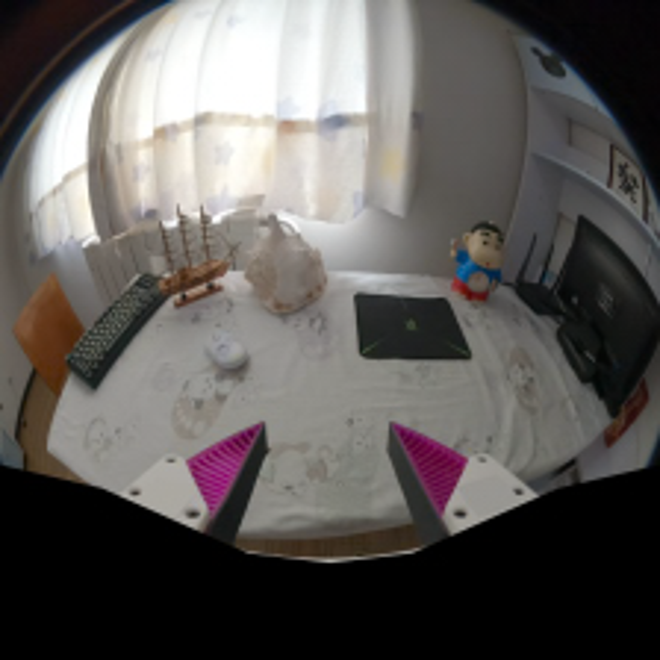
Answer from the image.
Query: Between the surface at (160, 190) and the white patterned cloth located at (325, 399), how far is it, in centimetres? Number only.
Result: 80.2
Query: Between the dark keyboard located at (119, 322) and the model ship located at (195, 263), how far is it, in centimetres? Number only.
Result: 23.7
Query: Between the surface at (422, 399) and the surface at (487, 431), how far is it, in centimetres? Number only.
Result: 14.0
